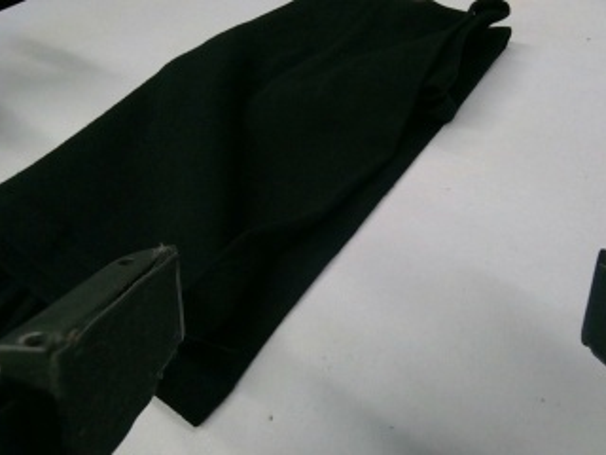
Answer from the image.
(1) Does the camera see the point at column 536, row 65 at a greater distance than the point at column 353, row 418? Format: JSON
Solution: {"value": true}
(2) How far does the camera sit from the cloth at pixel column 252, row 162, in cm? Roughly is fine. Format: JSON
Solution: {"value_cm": 24}
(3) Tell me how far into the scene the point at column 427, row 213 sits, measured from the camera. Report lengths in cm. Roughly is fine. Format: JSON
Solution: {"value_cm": 20}
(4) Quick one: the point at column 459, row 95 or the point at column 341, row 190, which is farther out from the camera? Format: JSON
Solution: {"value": "point at column 459, row 95"}
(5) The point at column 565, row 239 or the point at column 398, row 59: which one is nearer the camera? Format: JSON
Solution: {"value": "point at column 565, row 239"}
